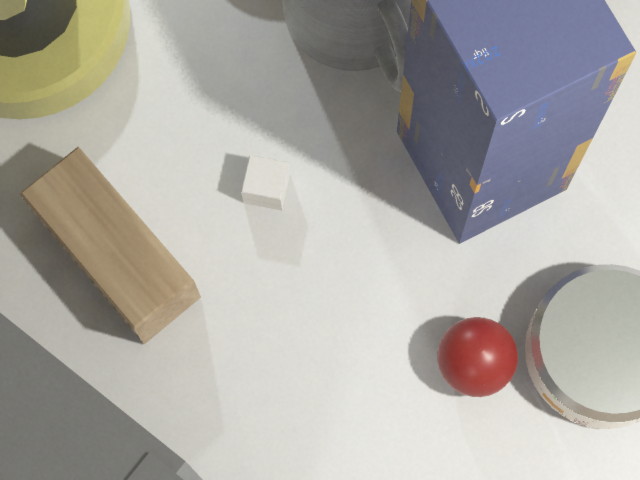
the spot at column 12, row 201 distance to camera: 33.0 inches
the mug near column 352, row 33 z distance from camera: 31.6 inches
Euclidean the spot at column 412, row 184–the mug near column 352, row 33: 3.7 inches
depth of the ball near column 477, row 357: 30.3 inches
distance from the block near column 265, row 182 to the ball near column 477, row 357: 6.0 inches
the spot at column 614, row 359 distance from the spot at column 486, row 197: 4.4 inches
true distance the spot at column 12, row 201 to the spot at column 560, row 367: 12.6 inches
